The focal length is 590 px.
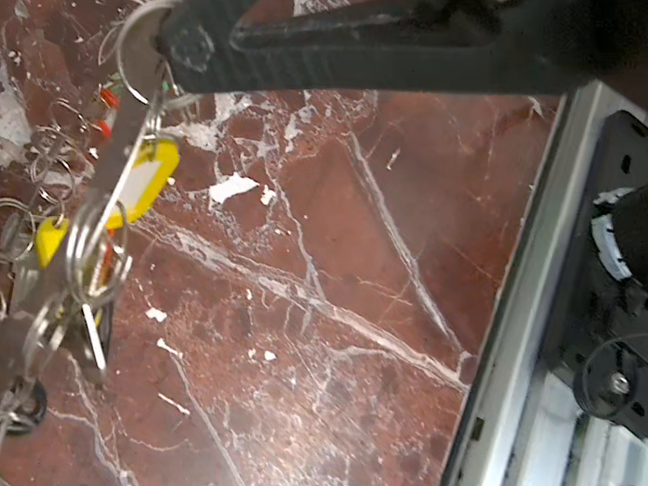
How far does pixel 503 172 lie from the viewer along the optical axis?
1.308 feet

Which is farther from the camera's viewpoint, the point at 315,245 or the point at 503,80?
the point at 315,245

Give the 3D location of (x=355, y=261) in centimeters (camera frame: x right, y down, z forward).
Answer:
(1.2, 0.8, 31.9)

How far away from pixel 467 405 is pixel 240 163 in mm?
160

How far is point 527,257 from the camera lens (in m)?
0.382

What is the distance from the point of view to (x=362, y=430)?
0.291 meters

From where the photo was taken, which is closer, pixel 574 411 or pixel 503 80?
pixel 503 80

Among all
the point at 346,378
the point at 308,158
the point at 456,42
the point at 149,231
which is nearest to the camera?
the point at 456,42

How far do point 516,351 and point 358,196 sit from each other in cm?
11.1

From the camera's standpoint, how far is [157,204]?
269 mm

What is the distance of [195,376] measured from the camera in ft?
0.834

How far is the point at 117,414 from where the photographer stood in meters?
0.232

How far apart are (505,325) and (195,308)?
0.581 feet

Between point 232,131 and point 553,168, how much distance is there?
0.737 feet

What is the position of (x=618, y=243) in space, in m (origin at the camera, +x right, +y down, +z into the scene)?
(0.157, -0.002, 0.389)

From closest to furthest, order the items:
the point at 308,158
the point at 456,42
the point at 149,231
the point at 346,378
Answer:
the point at 456,42
the point at 149,231
the point at 346,378
the point at 308,158

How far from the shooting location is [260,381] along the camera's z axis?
10.63 inches

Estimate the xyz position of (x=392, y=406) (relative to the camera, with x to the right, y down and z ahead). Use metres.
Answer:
(0.027, 0.071, 0.303)

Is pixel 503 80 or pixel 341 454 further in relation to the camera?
pixel 341 454

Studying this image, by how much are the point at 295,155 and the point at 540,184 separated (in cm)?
17.3

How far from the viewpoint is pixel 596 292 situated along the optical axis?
38.4 centimetres

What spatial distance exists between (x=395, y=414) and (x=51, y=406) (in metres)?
0.161

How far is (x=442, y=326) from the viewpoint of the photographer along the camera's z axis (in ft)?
1.099
